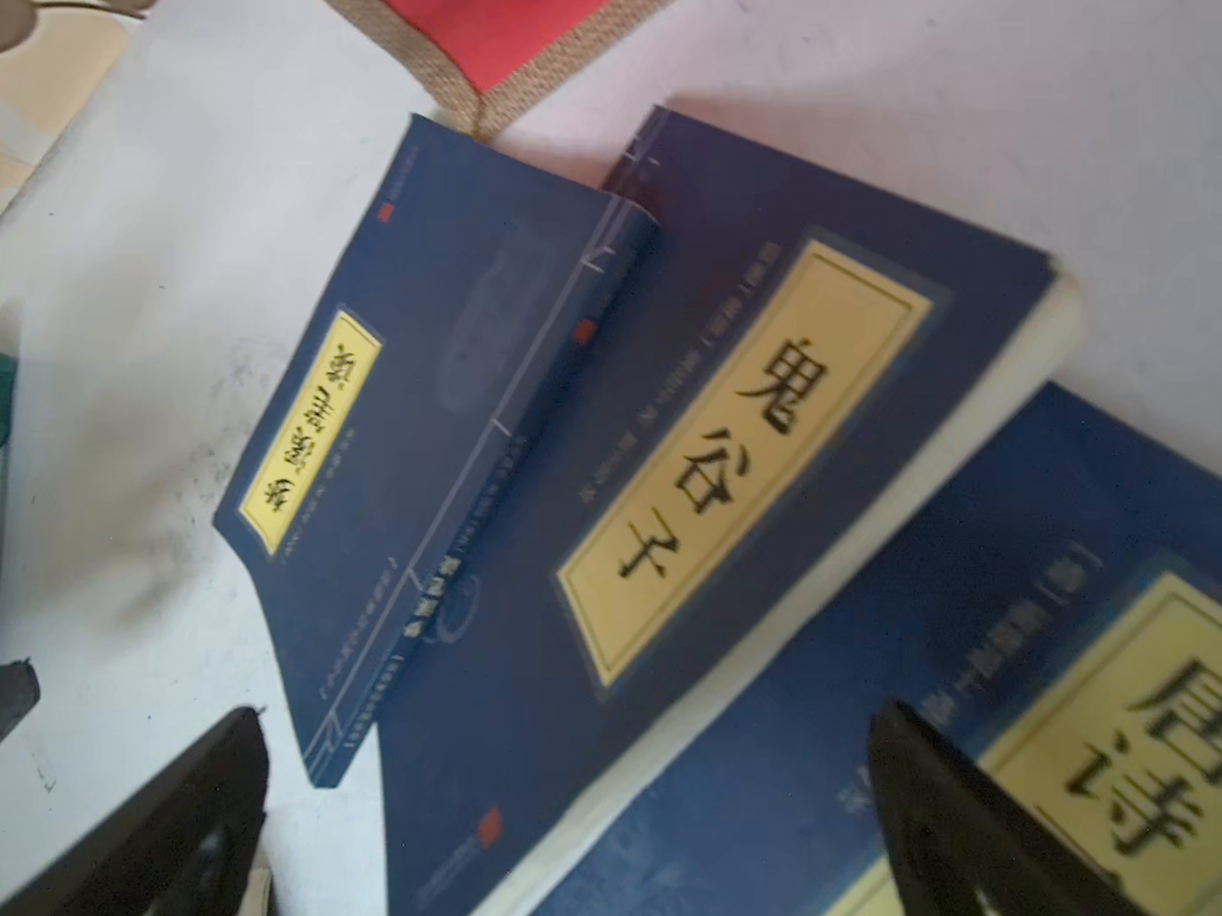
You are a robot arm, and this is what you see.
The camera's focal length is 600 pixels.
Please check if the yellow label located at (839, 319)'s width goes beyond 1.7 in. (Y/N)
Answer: N
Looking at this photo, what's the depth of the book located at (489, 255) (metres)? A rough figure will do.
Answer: 0.20
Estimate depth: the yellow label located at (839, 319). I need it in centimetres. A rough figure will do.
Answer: 12
